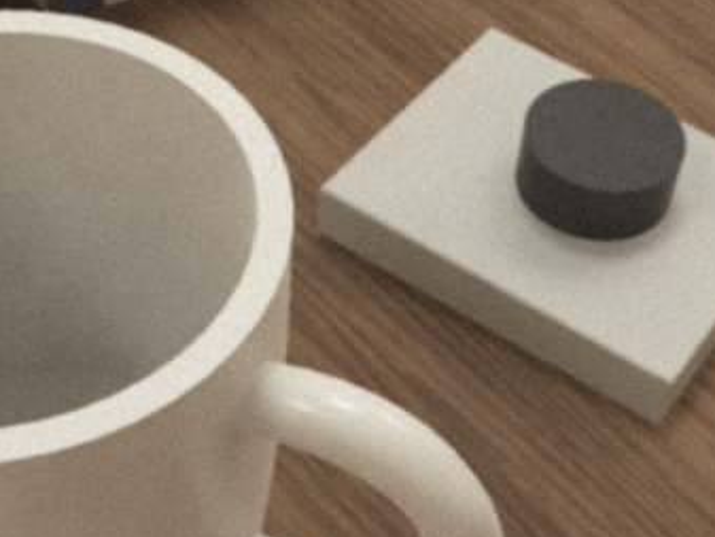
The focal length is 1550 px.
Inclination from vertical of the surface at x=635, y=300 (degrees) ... 90
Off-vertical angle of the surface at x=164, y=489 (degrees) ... 1
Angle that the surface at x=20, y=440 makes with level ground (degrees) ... 0
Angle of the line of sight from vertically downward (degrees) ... 42
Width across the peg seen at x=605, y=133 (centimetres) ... 3
